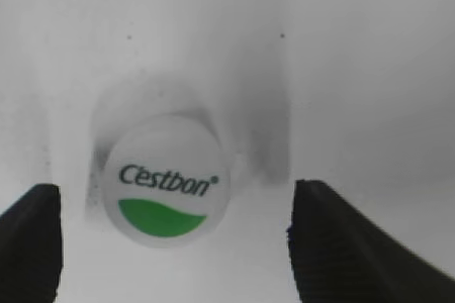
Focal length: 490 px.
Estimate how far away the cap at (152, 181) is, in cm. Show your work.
Actual size: about 2.9 cm
Endpoints: (101, 190), (228, 169)
Apparent size = sqrt((228 - 101)^2 + (190 - 169)^2) = 129 px
Distance from the camera = focal length * actual size / apparent size = 490 * 2.9 / 129 = 11.0 cm
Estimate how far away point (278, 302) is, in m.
0.130
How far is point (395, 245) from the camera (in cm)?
8.9
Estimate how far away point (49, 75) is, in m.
0.113
